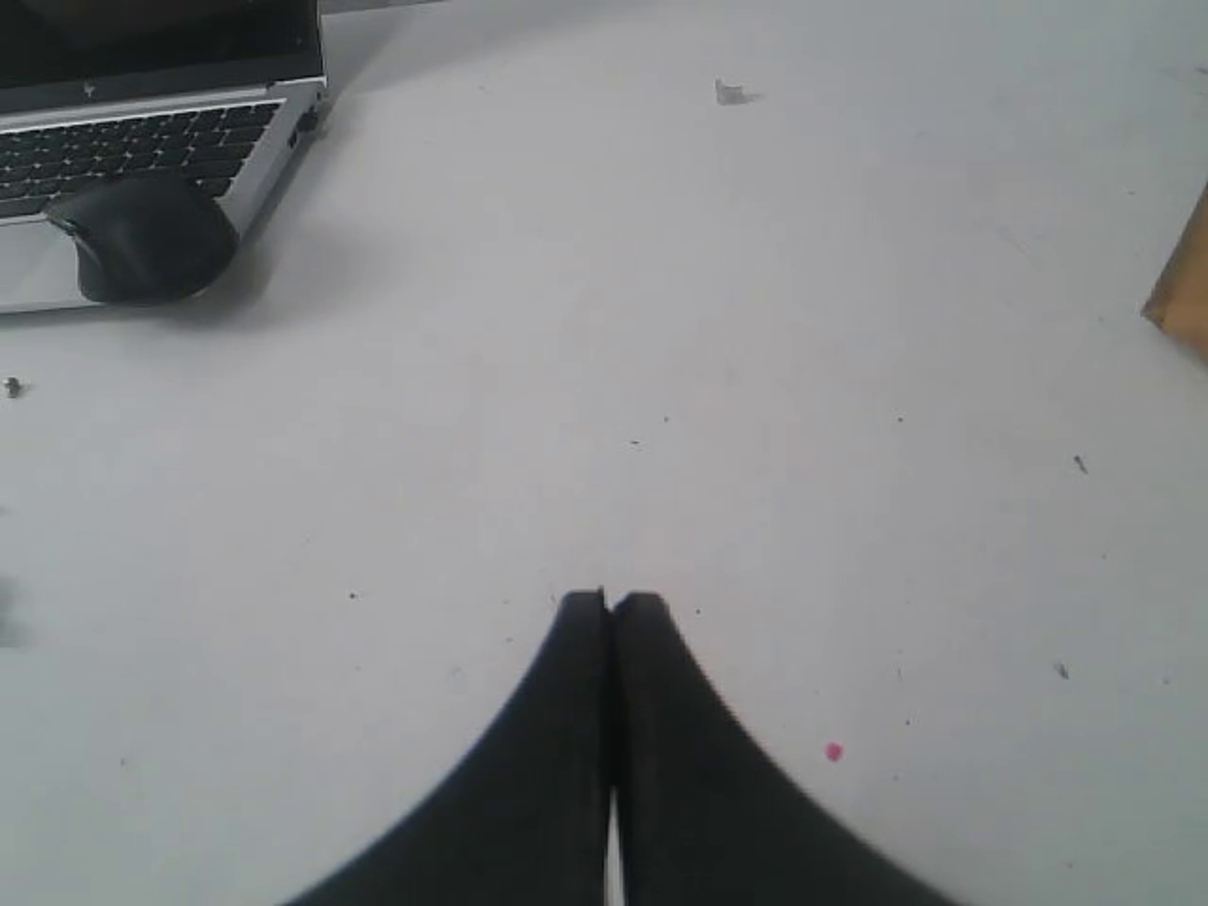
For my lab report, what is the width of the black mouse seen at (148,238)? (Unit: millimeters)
62
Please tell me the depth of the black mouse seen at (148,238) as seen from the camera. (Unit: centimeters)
38.1
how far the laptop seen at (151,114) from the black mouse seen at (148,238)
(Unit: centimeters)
19.4
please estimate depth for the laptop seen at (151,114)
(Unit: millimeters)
533
